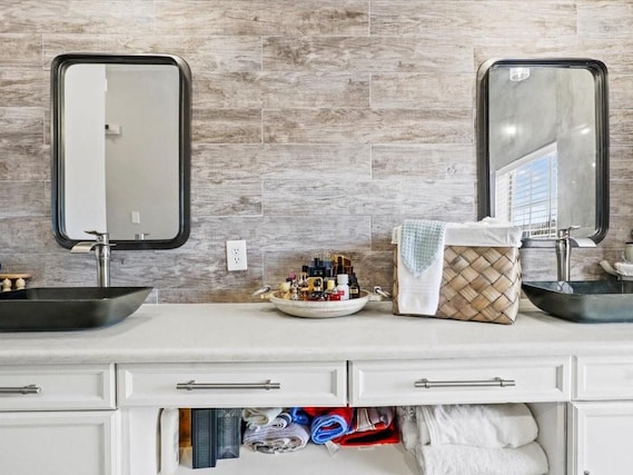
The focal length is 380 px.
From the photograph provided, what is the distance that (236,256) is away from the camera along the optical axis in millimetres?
1599

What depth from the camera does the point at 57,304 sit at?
1.09m

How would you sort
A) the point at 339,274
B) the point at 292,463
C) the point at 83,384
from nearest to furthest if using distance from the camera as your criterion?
the point at 83,384 < the point at 292,463 < the point at 339,274

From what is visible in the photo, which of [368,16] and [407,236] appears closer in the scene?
[407,236]

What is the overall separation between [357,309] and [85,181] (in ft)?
3.98

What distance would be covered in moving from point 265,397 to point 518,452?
751 millimetres

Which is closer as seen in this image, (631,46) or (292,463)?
(292,463)

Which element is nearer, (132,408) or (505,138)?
(132,408)

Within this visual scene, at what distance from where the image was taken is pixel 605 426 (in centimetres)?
100

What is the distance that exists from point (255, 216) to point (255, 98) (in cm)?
49

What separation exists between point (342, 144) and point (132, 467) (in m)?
1.29

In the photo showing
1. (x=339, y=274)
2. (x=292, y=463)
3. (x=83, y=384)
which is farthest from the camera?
(x=339, y=274)

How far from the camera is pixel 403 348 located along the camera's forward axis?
100 cm

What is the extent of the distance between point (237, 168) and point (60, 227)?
2.45 feet

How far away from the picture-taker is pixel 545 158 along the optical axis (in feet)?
5.22

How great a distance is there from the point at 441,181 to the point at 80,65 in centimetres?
155

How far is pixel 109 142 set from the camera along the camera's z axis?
159cm

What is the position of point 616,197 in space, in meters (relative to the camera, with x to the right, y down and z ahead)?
(1.29, -0.17, 1.59)

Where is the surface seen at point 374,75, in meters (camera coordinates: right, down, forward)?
(0.24, -0.68, 1.59)

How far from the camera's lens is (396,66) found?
1.59 m

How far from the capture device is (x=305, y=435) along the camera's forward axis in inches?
48.9

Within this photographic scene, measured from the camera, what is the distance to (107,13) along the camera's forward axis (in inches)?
62.9

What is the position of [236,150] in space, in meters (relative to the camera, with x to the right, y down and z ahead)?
(-0.33, -0.36, 1.60)
